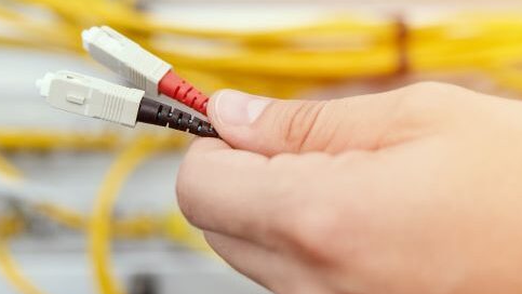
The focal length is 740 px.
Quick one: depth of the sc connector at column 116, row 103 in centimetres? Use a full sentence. The camera sees the sc connector at column 116, row 103 at a depth of 19.2 cm.
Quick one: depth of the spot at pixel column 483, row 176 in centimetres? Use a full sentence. The camera sees the spot at pixel column 483, row 176 at a depth of 17.7 cm.
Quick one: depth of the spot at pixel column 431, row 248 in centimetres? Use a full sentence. The camera sees the spot at pixel column 431, row 248 at a depth of 17.4 cm.
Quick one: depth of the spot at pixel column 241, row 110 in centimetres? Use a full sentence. The camera sees the spot at pixel column 241, row 110 at a depth of 20.1 cm.
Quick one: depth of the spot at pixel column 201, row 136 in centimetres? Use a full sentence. The camera sees the spot at pixel column 201, row 136 at a depth of 20.7 cm.
